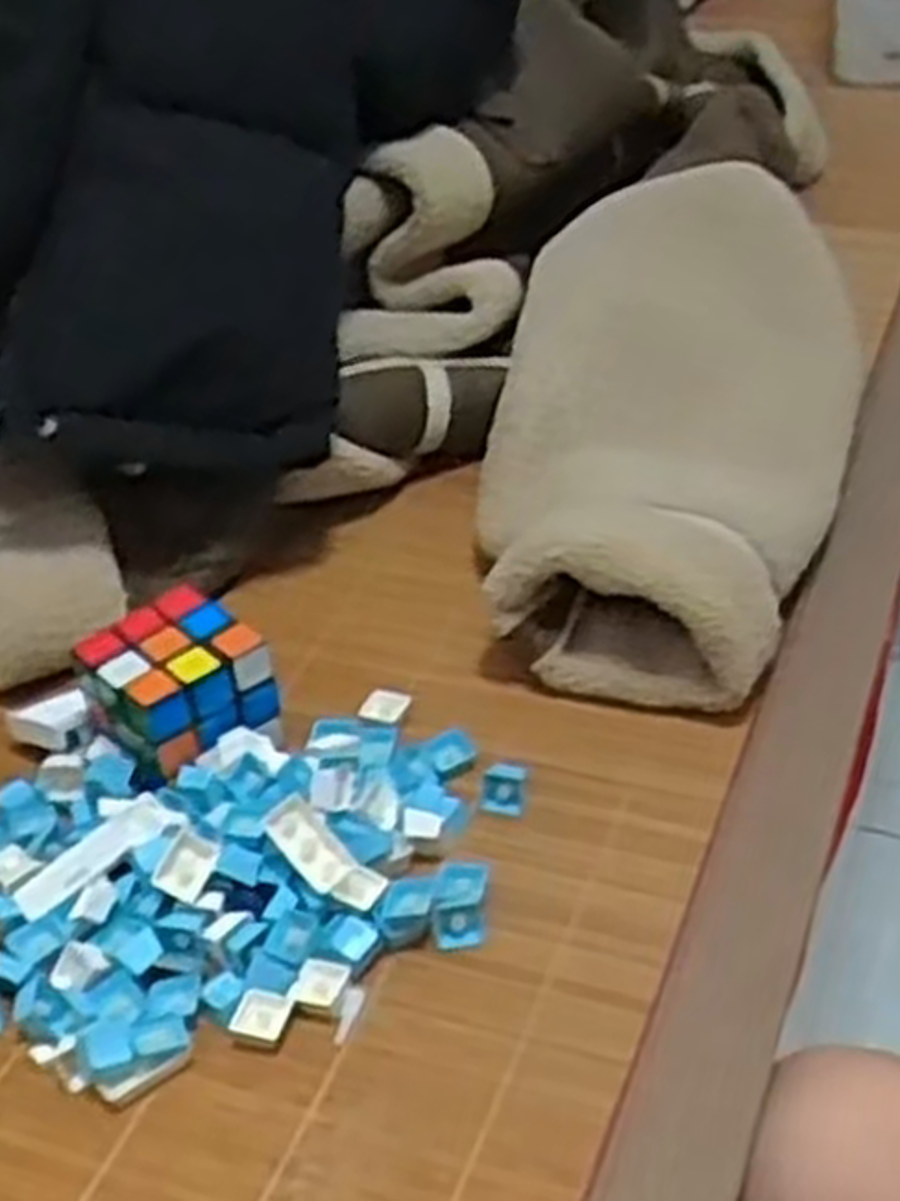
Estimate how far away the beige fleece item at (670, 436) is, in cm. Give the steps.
Endpoints: (741, 163), (606, 702)
Real size ≈ 28.6 cm
Size in pixels = √((741 - 606)² + (702 - 163)²) = 556 px
Focal length ≈ 1480 px
Distance = focal length × real size / size in pixels = 1480 × 28.6 / 556 = 76.1 cm
